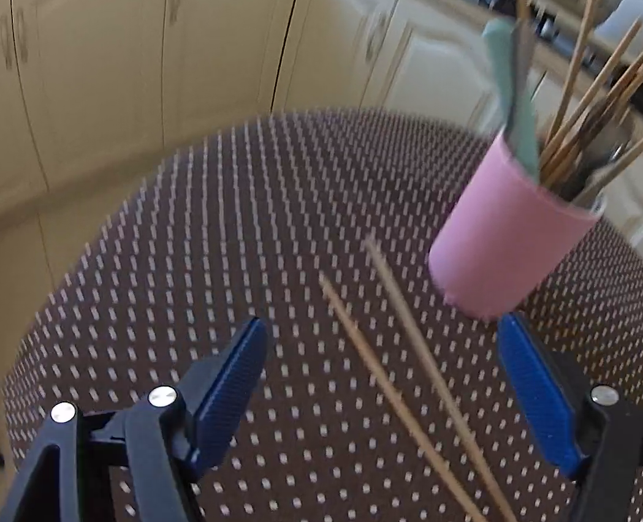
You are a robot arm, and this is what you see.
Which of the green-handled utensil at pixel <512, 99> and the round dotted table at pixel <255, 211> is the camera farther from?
the round dotted table
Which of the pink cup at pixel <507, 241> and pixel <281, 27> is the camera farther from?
pixel <281, 27>
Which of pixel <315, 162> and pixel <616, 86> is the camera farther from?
pixel <315, 162>
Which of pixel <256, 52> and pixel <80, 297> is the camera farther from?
pixel <256, 52>
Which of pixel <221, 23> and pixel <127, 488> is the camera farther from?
pixel <221, 23>
